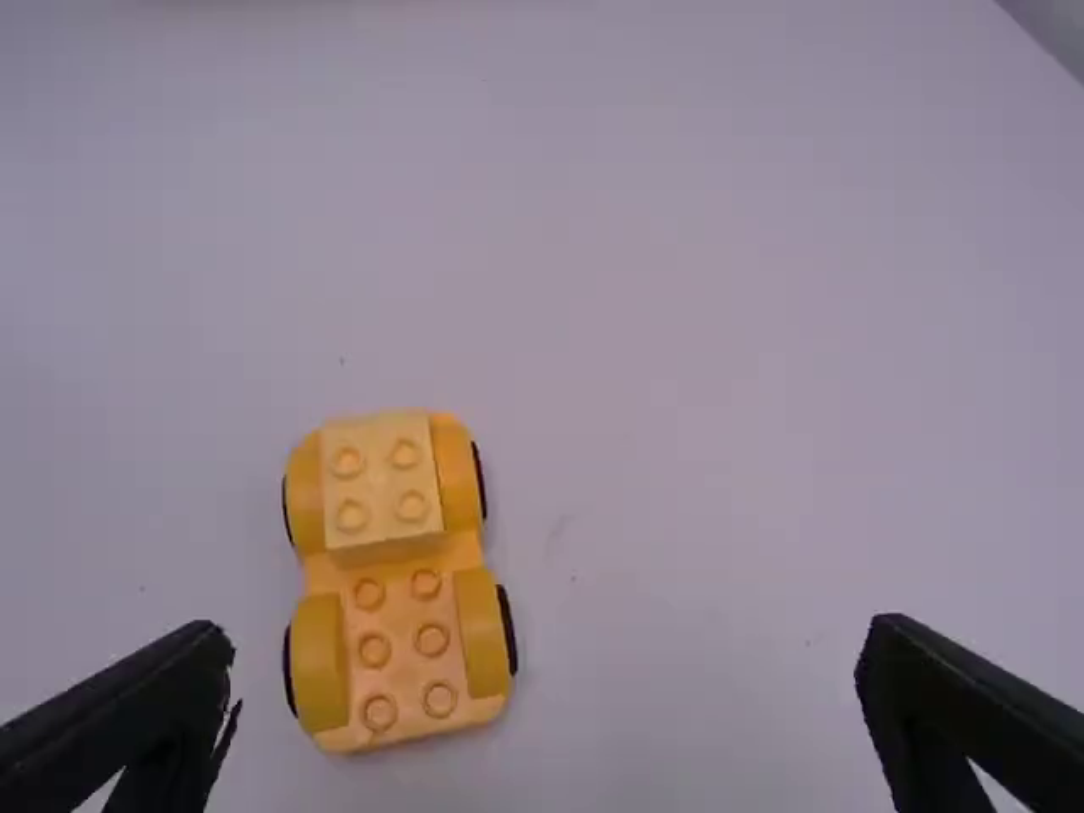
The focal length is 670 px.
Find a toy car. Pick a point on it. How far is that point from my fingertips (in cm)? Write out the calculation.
Where the fingertips would meet: pixel (548, 657), depth ≈ 9.5 cm
Toy car: pixel (400, 639), depth ≈ 18.4 cm
Ahead = object depth - fingertip depth = 18.4 - 9.5 = 8.9 cm
Right of the fingertips ≈ -4.0 cm
Down from the fingertips ≈ 2.8 cm
Total distance = sqrt(ahead^2 + right^2 + down^2) = sqrt(8.9^2 + (-4.0)^2 + 2.8^2) = 10.2 cm
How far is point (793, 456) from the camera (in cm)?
24.5
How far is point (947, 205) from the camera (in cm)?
32.2
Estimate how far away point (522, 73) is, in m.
0.343
